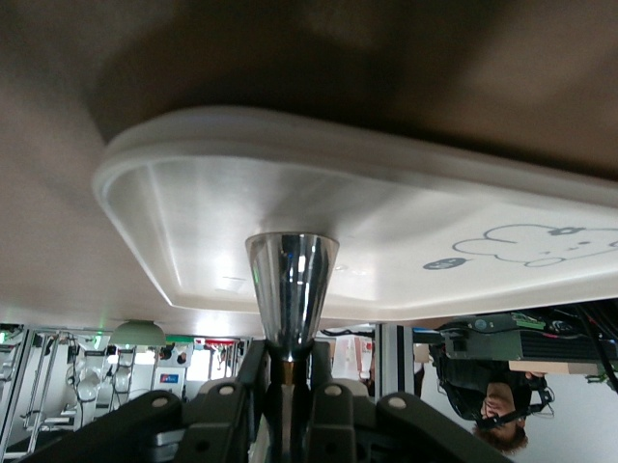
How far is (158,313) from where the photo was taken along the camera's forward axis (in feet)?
1.910

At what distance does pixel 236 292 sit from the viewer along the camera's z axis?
284 mm

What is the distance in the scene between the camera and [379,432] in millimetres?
107

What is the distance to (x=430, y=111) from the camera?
7.5 centimetres

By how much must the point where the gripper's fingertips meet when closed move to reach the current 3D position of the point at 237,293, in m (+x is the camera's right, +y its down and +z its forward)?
(-0.048, -0.017, 0.125)

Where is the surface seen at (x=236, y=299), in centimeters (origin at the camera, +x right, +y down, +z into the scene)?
(-6.4, 5.4, 31.6)

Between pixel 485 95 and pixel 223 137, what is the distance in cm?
5.0

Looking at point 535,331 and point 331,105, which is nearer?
point 331,105

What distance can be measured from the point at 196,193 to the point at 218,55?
5.4 cm

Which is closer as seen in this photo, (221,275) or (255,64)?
(255,64)

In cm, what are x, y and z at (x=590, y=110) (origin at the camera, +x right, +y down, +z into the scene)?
(5.4, -2.4, 7.2)

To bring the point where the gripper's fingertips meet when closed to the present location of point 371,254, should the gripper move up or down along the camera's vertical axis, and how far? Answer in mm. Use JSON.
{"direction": "up", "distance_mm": 54}

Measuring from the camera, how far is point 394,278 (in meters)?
0.226

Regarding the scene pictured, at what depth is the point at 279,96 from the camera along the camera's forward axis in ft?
0.238

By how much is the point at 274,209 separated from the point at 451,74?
0.071m

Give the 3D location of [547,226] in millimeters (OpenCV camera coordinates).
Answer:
(83, -3, 131)

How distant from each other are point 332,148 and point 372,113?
1.1 centimetres

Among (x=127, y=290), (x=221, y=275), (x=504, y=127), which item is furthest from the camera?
(x=127, y=290)

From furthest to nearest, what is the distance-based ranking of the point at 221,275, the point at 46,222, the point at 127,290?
the point at 127,290, the point at 221,275, the point at 46,222

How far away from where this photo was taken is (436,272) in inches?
8.12

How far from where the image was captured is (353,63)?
6.3 cm

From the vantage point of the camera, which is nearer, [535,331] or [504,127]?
[504,127]

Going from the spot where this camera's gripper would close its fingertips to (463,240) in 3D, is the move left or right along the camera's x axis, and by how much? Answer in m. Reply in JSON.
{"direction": "right", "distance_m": 0.071}

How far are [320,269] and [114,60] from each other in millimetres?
102

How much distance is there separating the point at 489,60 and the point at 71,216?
15.1 cm

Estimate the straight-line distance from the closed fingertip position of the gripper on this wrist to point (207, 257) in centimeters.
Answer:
7.0

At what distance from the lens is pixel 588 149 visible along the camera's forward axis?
0.086m
